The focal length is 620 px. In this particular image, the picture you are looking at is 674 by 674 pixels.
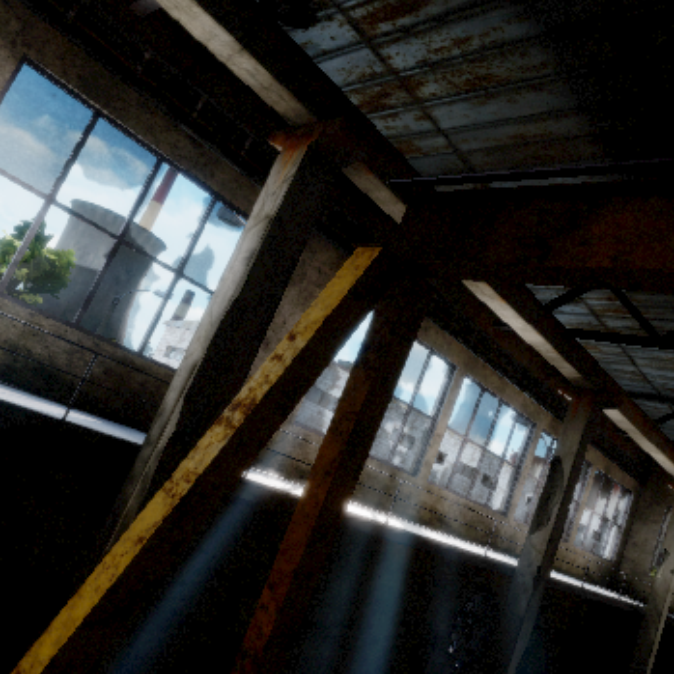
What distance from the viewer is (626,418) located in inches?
503

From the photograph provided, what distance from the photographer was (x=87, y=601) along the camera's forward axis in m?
4.74

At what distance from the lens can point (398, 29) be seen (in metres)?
7.49

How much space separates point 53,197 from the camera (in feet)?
26.8

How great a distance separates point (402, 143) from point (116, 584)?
294 inches

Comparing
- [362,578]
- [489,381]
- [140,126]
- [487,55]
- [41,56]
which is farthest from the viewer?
[489,381]

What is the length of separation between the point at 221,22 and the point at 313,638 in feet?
33.9

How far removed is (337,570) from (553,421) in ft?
26.5

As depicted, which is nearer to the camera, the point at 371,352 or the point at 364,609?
the point at 371,352

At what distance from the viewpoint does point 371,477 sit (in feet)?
40.0

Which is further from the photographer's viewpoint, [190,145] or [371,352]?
[190,145]

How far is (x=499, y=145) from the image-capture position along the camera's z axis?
344 inches

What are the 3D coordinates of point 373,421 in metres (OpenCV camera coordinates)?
(0.38, 0.80, 5.73)

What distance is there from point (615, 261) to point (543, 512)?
28.3ft

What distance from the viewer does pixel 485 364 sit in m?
14.3

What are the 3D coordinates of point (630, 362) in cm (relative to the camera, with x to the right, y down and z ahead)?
(735, 63, 1449)

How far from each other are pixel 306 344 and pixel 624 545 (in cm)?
2091

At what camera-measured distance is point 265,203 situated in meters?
6.71

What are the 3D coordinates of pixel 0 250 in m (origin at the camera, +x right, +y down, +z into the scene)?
(-11.29, -2.91, 23.17)

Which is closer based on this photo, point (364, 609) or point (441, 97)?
point (441, 97)

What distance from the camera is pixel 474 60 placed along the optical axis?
7408 millimetres

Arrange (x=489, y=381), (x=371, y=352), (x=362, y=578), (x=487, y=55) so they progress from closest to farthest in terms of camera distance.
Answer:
1. (x=371, y=352)
2. (x=487, y=55)
3. (x=362, y=578)
4. (x=489, y=381)

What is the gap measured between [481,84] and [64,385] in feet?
21.4
